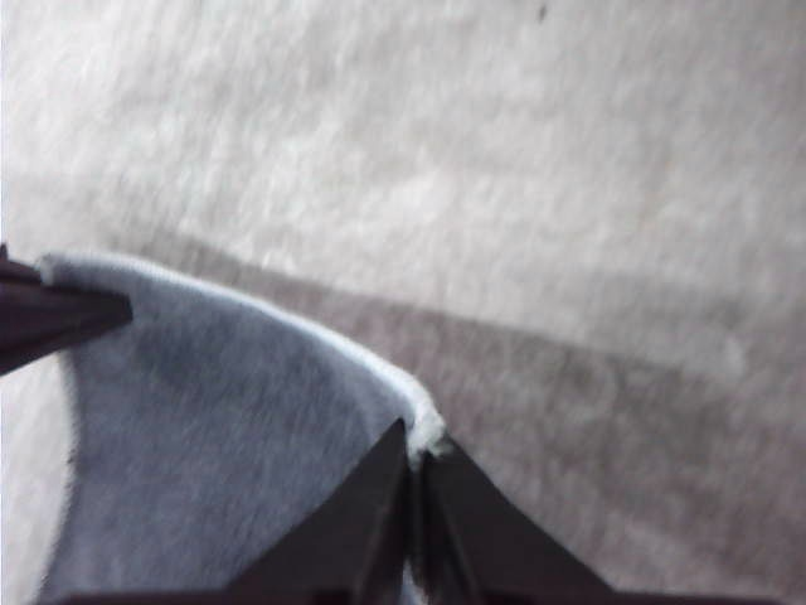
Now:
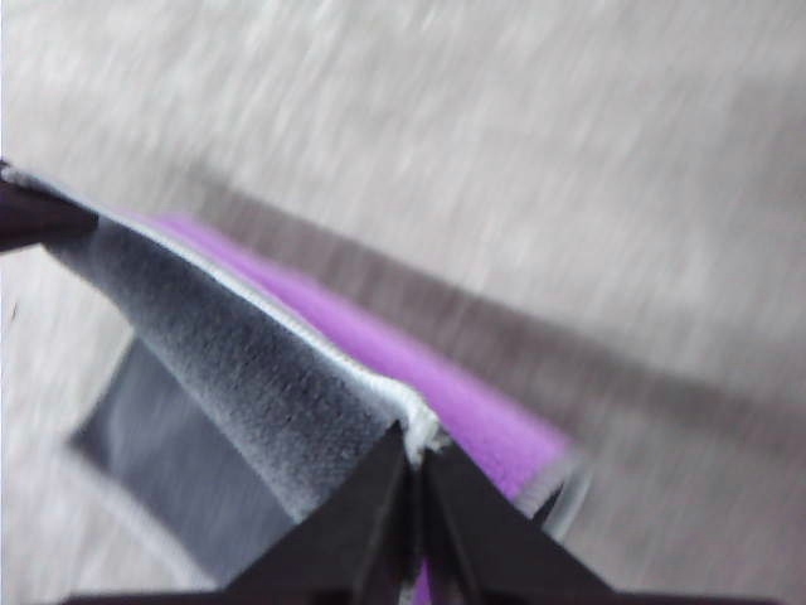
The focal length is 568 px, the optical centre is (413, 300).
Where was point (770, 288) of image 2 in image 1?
out of view
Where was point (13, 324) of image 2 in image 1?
out of view
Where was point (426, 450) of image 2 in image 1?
on the gripper
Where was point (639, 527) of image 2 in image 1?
out of view
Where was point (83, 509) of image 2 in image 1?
out of view
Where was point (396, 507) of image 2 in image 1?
on the gripper
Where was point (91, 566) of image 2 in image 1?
out of view
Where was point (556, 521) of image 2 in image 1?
out of view
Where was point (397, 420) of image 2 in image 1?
on the gripper
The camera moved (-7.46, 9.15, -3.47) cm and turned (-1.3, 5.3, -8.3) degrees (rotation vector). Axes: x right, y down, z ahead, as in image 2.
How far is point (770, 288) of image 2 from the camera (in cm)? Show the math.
In image 1: out of view, so can't triangulate
Depth: about 14.4 cm
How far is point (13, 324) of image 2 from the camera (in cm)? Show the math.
In image 1: out of view, so can't triangulate
Depth: about 36.3 cm
